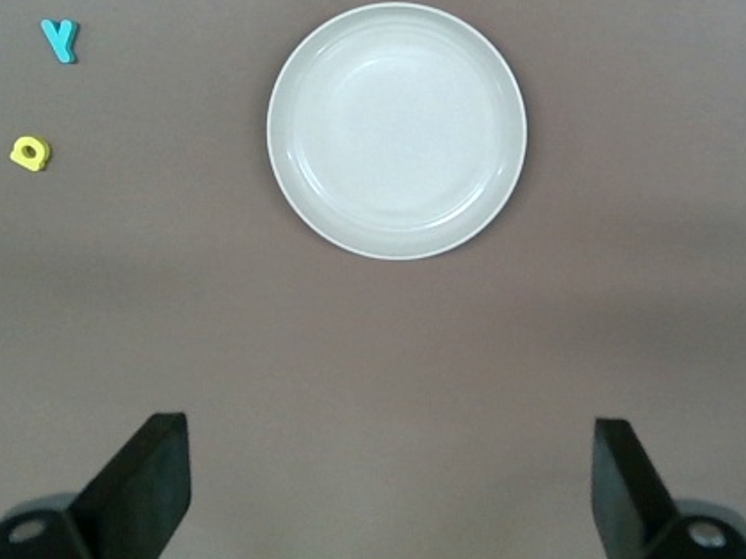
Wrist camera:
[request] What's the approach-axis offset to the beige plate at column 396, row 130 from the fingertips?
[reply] I'd say 39.3 cm.
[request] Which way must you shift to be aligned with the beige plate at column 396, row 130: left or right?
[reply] It's left for the beige plate at column 396, row 130.
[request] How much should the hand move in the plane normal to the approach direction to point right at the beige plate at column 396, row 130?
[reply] Move the gripper 2.2 cm to the left and 5.6 cm up.
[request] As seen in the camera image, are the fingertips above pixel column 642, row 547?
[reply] Yes.
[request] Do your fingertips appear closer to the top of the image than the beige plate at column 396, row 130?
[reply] No.
